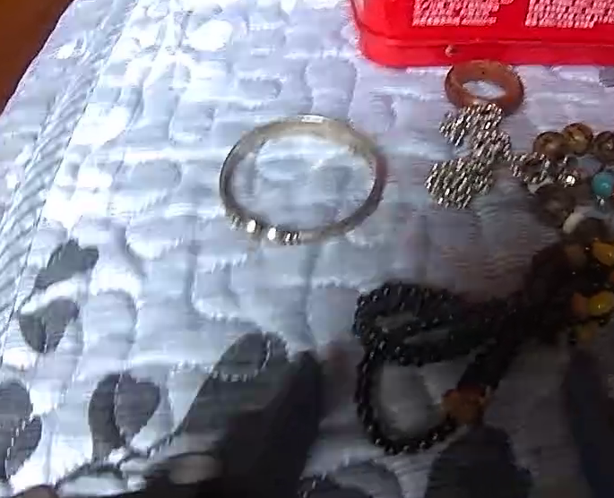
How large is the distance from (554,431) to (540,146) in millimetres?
95

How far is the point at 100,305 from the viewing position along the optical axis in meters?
0.151

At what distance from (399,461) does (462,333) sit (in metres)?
0.036

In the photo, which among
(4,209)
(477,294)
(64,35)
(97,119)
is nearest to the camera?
(477,294)

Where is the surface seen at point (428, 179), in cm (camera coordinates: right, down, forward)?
(3.8, -2.2, 16.9)

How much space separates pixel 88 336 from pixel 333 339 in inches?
2.72

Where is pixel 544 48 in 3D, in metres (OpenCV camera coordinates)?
(0.092, -0.081, 0.195)

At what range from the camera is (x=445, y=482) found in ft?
0.380

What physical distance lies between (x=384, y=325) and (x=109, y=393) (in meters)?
0.075

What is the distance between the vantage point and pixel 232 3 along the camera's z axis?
24.2 cm

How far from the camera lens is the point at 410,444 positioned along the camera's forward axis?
0.122 metres

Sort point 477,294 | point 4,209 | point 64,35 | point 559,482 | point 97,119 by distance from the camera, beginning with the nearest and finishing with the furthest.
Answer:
point 559,482 < point 477,294 < point 4,209 < point 97,119 < point 64,35

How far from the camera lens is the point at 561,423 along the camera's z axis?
0.121m

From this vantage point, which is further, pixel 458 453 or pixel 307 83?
pixel 307 83

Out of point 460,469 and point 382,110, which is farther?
point 382,110

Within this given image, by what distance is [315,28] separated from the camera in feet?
0.740

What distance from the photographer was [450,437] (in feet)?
0.400

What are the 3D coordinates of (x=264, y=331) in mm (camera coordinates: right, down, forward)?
(-11, 21, 143)

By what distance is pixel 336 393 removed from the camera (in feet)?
0.432

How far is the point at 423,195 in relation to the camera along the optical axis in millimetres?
166

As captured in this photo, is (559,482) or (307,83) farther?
(307,83)

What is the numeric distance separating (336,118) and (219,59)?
0.063 metres

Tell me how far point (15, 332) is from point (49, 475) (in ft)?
0.147
